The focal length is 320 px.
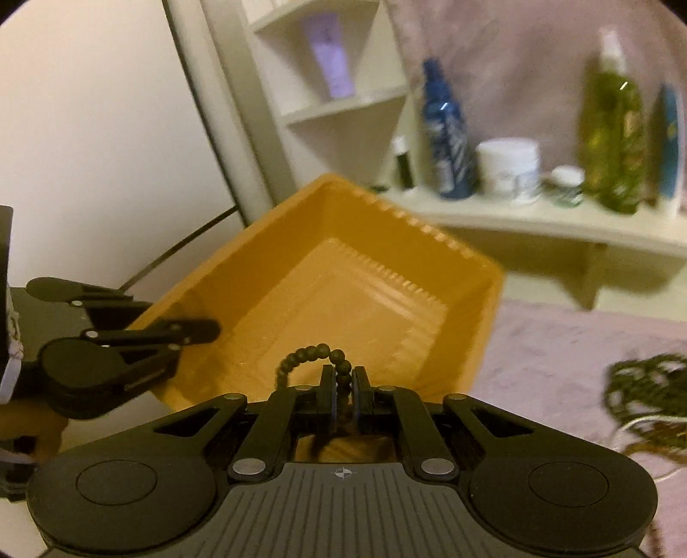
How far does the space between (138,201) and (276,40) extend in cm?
29.4

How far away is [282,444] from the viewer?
0.065 metres

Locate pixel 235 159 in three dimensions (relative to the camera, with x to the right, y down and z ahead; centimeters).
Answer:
(-17.1, -22.6, 47.5)

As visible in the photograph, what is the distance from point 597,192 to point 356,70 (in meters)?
0.303

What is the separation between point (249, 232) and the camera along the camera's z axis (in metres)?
0.250

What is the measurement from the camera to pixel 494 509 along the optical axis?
42mm

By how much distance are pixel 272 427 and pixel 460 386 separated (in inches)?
6.64

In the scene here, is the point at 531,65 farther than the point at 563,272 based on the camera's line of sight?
No

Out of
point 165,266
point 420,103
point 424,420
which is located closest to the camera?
point 424,420

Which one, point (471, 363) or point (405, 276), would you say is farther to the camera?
point (405, 276)

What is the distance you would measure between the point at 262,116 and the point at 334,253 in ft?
0.961

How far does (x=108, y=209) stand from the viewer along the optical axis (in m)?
0.359

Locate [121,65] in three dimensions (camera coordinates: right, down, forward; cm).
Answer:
(-32.6, -34.6, 30.0)

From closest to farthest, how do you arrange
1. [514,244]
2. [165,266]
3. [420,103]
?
1. [420,103]
2. [514,244]
3. [165,266]

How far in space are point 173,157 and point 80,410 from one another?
44.0 cm

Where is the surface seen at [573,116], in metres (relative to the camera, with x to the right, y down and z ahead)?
(0.226, -0.175, 0.213)

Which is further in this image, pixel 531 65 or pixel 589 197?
pixel 589 197

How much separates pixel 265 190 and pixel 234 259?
311 mm

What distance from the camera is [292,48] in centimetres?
30.4

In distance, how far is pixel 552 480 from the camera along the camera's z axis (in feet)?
0.148

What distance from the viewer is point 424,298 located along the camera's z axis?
324 mm

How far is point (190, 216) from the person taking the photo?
468 millimetres

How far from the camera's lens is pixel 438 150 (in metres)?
0.286
